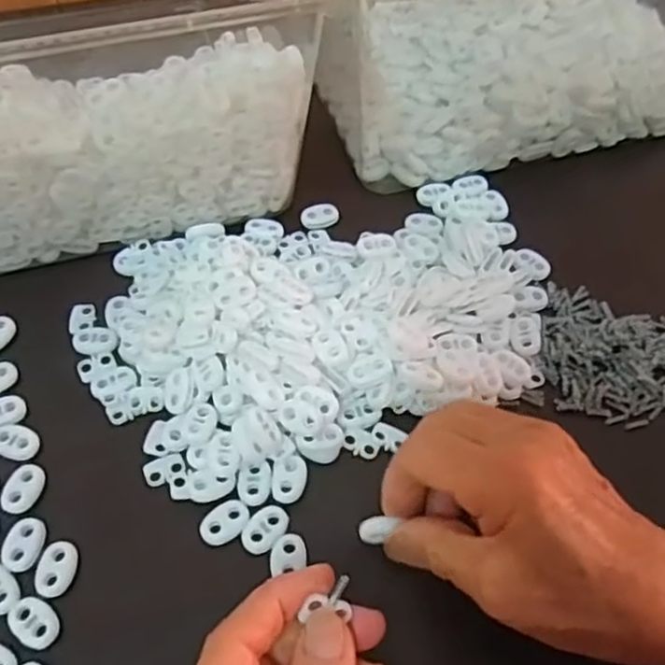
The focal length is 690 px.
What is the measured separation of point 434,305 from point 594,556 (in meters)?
0.161

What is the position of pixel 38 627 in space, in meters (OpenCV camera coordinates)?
(-0.119, 0.119, 0.277)

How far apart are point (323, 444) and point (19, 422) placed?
0.147m

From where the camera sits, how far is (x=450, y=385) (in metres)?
0.330

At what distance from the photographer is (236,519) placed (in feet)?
0.999

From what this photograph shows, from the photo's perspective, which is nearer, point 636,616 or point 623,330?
point 636,616

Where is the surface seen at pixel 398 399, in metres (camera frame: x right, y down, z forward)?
(0.032, 0.032, 0.332)

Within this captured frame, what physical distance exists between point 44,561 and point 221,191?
0.208m

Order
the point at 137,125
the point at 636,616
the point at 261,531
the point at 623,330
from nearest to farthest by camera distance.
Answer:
the point at 636,616 → the point at 261,531 → the point at 137,125 → the point at 623,330

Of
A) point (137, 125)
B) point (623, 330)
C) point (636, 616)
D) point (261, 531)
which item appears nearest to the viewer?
point (636, 616)

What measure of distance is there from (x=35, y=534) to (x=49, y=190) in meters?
0.165

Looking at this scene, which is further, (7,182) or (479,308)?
(479,308)

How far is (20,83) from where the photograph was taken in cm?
42.6

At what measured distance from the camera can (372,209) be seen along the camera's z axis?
420mm

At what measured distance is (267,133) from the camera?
13.98 inches

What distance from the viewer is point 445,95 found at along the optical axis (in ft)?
1.436

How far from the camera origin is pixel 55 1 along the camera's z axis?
0.549 m

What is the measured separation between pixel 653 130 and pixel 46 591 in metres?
0.447

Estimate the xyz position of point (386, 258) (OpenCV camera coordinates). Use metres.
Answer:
(0.029, -0.041, 0.377)

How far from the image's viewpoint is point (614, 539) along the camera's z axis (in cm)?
23.6

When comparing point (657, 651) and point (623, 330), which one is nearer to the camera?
point (657, 651)

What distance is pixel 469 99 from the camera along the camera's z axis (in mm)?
427

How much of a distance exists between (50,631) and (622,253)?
35.5 centimetres
